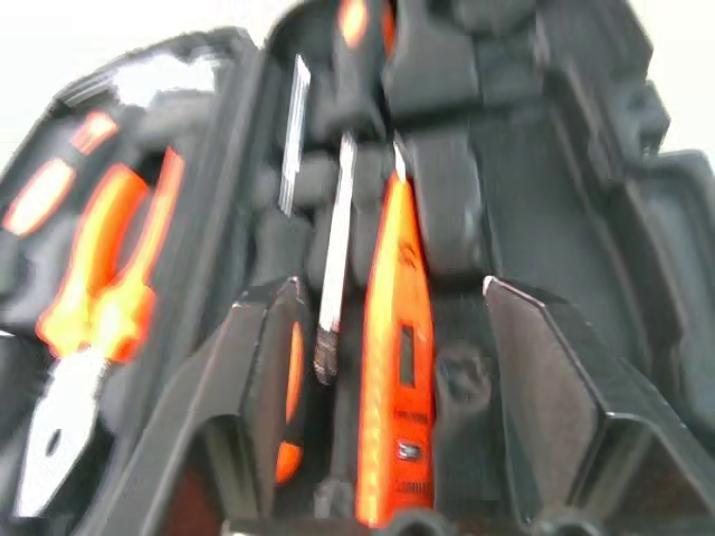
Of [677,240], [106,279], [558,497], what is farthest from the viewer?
[106,279]

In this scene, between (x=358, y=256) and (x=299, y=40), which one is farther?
(x=299, y=40)

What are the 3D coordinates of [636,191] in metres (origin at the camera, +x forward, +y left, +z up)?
(0.114, -0.073, 0.020)

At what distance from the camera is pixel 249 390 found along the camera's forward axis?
6.3cm

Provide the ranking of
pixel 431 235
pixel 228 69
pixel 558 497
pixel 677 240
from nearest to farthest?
pixel 558 497 → pixel 677 240 → pixel 431 235 → pixel 228 69

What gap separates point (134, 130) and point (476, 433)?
0.653ft

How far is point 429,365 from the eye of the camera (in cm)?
11.2

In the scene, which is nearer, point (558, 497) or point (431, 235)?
point (558, 497)

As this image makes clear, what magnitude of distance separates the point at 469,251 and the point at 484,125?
0.060 metres

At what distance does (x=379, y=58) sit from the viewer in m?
0.180

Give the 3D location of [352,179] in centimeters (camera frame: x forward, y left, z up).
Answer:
(15.0, 0.1, 3.0)

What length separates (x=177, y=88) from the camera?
218 millimetres

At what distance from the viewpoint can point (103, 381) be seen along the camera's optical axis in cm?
13.9

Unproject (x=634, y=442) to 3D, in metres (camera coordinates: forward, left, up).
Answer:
(0.059, -0.038, -0.024)

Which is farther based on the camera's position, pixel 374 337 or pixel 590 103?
pixel 590 103

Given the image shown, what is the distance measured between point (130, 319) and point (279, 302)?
0.079m

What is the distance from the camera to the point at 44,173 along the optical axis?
210 millimetres

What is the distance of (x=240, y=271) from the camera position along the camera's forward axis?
5.77 inches

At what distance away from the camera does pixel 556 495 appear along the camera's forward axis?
7.0 cm

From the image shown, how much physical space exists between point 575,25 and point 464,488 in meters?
0.153

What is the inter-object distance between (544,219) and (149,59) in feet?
0.723

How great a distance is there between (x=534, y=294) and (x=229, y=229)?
0.103m

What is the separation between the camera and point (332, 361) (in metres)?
0.121
